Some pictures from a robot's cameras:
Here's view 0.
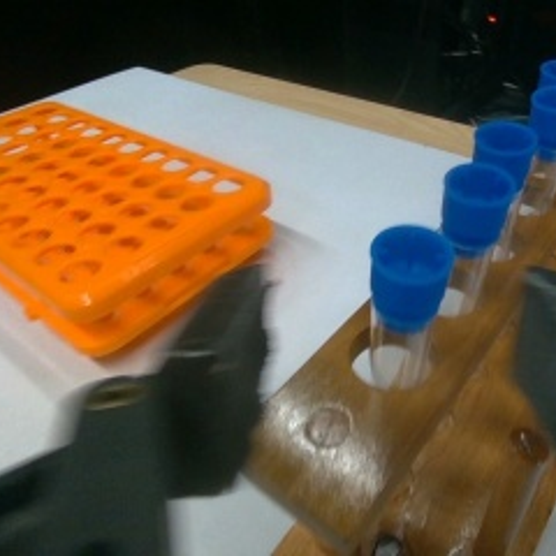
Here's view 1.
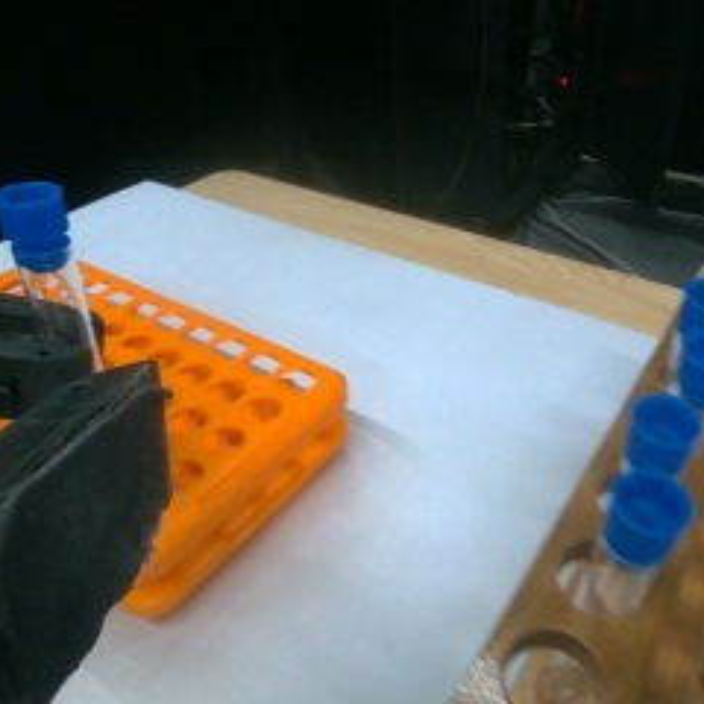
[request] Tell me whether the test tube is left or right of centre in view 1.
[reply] Left.
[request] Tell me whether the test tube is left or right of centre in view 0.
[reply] Right.
